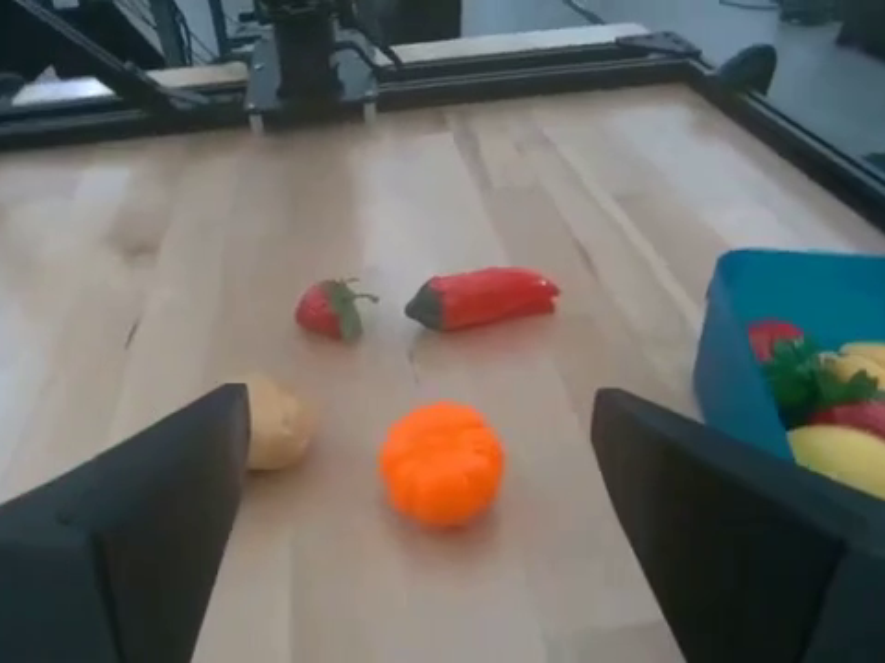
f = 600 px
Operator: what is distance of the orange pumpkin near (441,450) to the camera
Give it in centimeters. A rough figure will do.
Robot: 24 centimeters.
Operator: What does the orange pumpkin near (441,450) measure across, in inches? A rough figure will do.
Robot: 2 inches or so.
